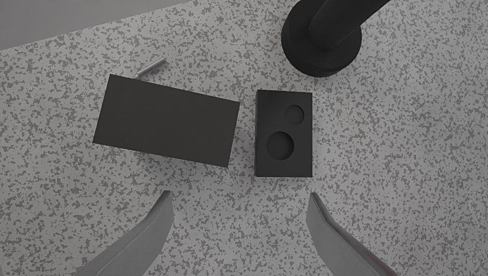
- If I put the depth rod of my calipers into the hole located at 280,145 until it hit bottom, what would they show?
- 0.01 metres.
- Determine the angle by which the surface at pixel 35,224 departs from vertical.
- 90°.
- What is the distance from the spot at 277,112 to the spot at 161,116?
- 0.12 metres.
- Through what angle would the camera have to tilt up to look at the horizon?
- 82°.
